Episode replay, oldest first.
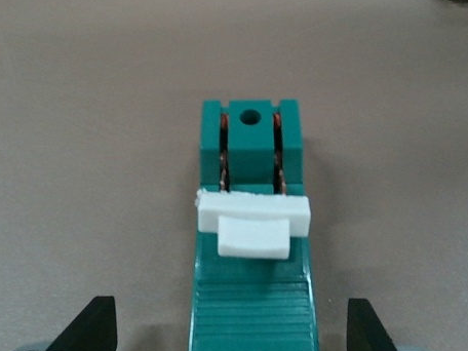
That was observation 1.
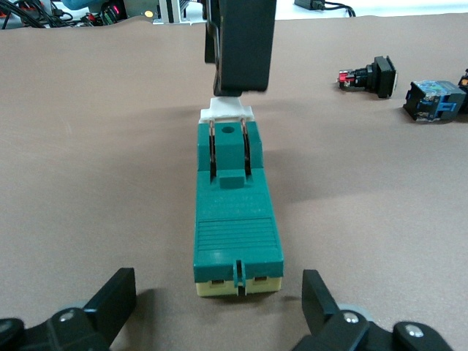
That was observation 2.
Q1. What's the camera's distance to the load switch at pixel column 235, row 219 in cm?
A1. Approximately 14.9cm.

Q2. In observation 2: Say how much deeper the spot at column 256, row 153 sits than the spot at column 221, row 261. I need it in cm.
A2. Approximately 4.5cm.

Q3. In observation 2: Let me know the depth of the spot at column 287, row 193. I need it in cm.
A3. Approximately 20.8cm.

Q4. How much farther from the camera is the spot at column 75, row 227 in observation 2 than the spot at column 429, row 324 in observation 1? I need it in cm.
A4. 2.7cm.

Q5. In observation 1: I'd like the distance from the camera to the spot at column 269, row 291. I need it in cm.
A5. Approximately 13.9cm.

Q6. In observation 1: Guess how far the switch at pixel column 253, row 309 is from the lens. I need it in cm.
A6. Approximately 13.6cm.

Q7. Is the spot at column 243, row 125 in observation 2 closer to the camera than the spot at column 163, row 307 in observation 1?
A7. No.

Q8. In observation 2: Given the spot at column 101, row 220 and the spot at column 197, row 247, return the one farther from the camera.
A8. The spot at column 101, row 220.

